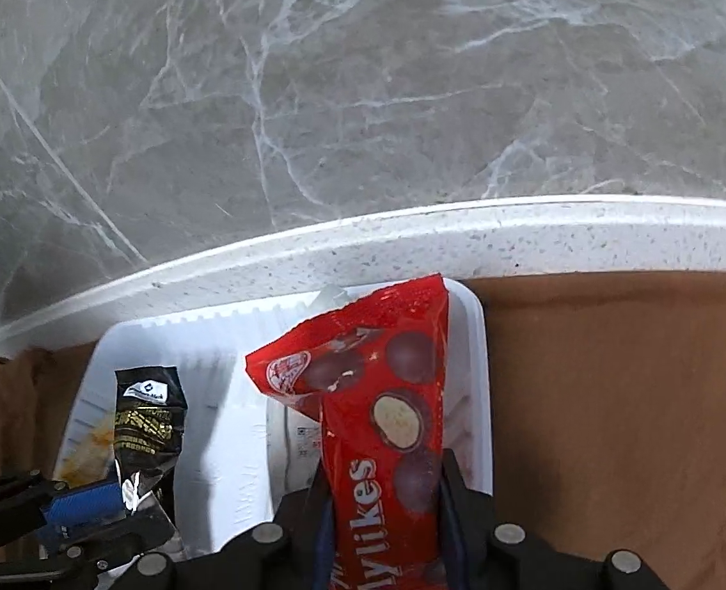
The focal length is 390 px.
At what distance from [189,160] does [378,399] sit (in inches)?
6.15

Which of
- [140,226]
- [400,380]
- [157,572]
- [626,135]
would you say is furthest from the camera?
[140,226]

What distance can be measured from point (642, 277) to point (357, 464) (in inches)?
7.16

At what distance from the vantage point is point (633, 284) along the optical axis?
0.580 feet

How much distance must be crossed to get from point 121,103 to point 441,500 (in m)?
0.212

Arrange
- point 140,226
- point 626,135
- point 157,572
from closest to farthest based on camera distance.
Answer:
point 157,572 → point 626,135 → point 140,226

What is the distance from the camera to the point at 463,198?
7.26 inches

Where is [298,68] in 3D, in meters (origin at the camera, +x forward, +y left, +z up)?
(0.141, 0.027, 0.094)

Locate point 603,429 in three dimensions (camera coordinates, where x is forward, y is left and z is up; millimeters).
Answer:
(150, -113, -59)

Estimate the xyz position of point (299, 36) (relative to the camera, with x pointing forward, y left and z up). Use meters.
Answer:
(0.129, 0.026, 0.103)

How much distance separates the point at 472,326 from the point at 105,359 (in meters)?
0.270

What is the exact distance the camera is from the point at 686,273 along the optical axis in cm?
16.5

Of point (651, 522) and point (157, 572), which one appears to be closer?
point (157, 572)

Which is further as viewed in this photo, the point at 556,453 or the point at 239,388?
the point at 239,388

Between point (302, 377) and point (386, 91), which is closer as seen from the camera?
point (302, 377)

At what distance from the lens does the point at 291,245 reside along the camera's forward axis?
0.208 m

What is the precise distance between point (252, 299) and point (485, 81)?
0.586ft

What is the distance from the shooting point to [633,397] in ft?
0.501

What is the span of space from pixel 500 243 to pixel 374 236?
0.204ft

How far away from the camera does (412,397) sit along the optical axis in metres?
0.100

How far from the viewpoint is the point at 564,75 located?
0.125 m

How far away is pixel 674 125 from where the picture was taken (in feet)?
0.408

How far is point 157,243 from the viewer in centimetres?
22.7
